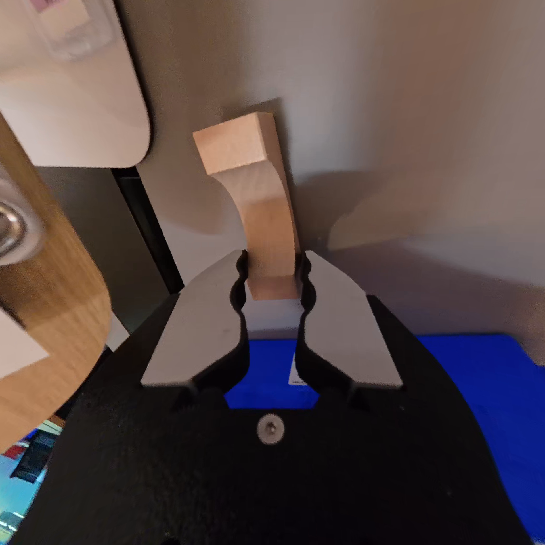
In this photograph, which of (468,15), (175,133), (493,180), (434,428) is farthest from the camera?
(175,133)

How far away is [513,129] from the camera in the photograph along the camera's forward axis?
0.093 metres

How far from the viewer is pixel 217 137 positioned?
9.3 cm

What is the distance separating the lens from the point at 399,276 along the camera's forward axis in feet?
0.485

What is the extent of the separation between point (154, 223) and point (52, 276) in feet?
0.391

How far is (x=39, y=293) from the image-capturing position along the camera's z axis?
6.5 centimetres

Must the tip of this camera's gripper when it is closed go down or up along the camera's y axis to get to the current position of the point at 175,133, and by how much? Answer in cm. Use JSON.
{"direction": "up", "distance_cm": 6.7}

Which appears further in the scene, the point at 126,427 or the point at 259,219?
the point at 259,219

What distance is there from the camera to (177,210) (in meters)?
0.158

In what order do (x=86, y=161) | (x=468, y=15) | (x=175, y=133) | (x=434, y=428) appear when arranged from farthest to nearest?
(x=86, y=161), (x=175, y=133), (x=468, y=15), (x=434, y=428)

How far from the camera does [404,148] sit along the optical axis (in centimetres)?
10.6

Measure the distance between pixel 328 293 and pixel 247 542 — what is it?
72 millimetres

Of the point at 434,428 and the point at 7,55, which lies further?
the point at 7,55

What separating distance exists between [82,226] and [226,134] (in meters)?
0.173

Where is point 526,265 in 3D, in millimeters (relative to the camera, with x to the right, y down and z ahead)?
(138, -4, 124)

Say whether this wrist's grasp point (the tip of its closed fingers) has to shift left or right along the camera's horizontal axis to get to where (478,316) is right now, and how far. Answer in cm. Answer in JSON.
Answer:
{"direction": "right", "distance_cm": 13.7}

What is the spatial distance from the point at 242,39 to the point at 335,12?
0.038 metres

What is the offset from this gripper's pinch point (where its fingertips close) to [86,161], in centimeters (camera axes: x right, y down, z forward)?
(-11.9, -6.1, 0.4)

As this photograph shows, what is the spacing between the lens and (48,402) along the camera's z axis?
0.081 m

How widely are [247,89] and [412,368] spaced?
5.14 inches

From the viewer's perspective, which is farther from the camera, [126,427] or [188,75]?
[188,75]

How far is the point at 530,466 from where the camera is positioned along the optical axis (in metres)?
0.100

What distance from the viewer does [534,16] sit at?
7.5cm

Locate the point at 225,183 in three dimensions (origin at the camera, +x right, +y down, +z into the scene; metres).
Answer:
(-0.024, -0.045, 0.115)

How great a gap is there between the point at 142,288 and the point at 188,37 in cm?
19.6

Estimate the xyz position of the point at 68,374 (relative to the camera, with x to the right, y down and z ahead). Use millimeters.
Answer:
(-73, 36, 82)

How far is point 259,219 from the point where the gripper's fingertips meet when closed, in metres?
0.026
